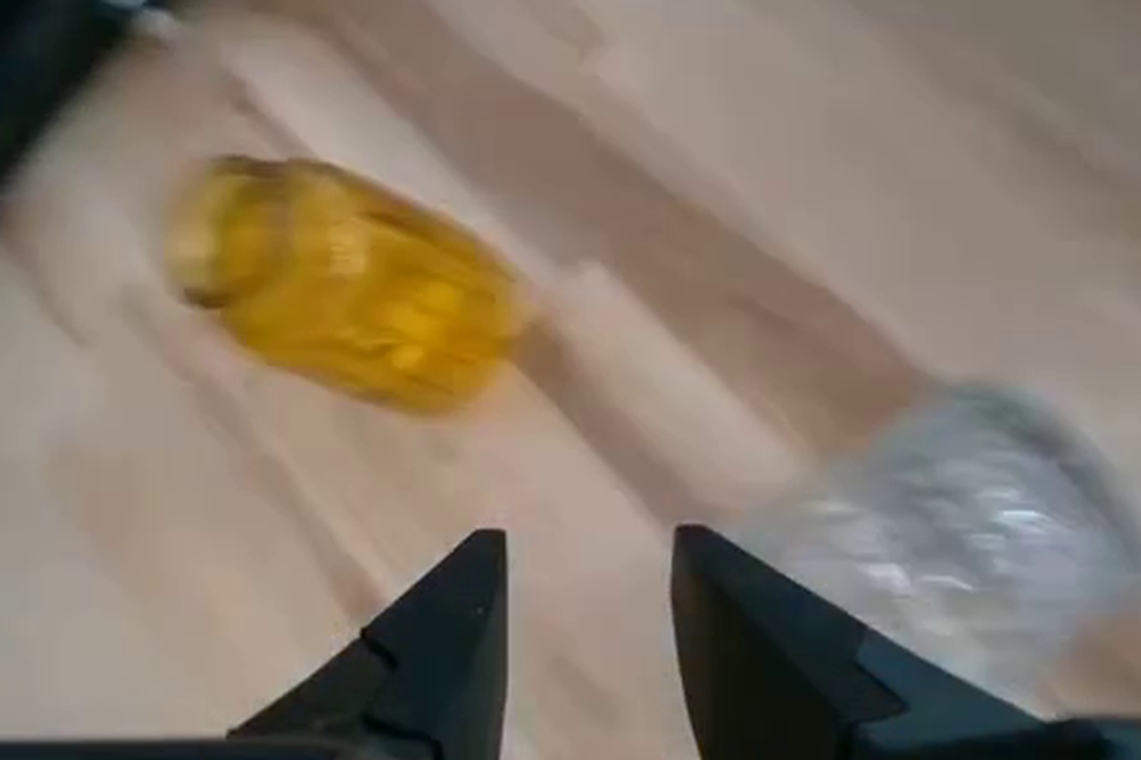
Quick check: width of the yellow vase at <348, 284>? Round it.
Answer: approximately 0.05 m
